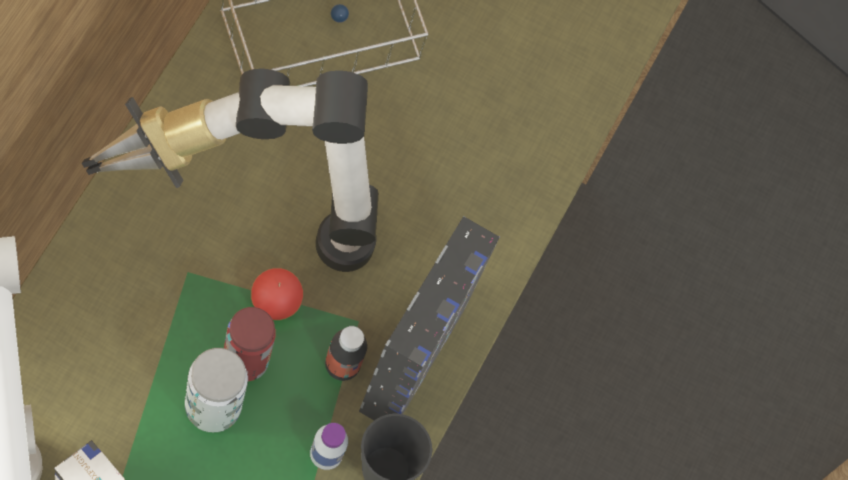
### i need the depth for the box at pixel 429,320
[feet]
8 feet

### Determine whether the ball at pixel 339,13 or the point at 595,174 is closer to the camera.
The ball at pixel 339,13

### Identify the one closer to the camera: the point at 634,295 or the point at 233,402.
The point at 233,402

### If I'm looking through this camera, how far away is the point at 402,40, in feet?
10 feet

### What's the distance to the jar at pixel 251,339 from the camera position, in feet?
9 feet

